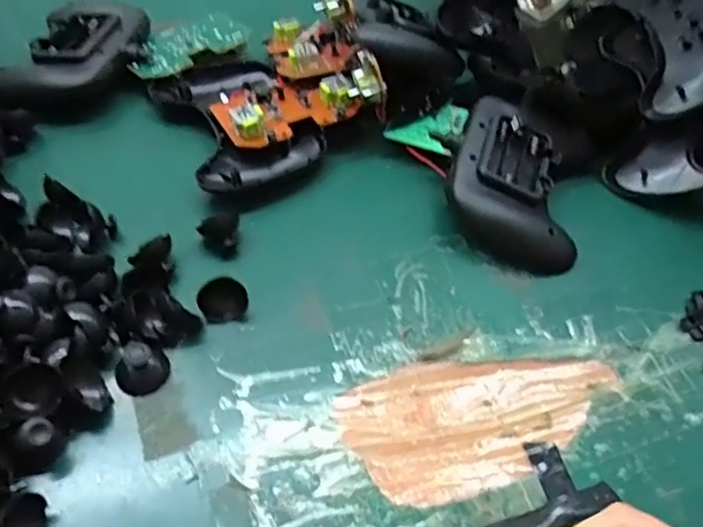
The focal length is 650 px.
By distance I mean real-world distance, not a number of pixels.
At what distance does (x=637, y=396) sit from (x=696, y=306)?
77 millimetres

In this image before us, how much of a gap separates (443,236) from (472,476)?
152 millimetres

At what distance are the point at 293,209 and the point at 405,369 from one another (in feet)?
0.423

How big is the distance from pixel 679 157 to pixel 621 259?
8.8 cm

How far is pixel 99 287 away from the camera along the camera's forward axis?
34.3 centimetres

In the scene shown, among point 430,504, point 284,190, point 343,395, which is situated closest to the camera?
point 430,504

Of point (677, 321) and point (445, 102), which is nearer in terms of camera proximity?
point (677, 321)

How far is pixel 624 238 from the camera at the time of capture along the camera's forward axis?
420mm

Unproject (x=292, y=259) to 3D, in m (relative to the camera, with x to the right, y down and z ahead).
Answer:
(-0.035, -0.002, 0.390)

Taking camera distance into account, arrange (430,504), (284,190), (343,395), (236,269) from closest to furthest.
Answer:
(430,504) → (343,395) → (236,269) → (284,190)

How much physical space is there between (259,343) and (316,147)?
143 mm

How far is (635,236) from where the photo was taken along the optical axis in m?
0.423

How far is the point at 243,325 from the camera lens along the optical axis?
35.9 centimetres

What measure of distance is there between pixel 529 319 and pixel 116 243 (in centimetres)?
24.7

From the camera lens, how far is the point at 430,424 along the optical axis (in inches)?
13.08

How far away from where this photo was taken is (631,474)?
0.324 meters

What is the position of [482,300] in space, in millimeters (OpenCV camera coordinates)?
(76, 22, 380)

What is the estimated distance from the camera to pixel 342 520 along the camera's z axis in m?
0.300

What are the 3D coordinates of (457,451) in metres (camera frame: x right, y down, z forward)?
(0.052, 0.093, 0.325)

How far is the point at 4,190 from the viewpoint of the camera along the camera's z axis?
0.390 m

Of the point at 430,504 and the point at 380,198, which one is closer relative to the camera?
the point at 430,504

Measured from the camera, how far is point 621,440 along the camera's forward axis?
0.335 m

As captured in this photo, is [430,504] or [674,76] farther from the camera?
[674,76]
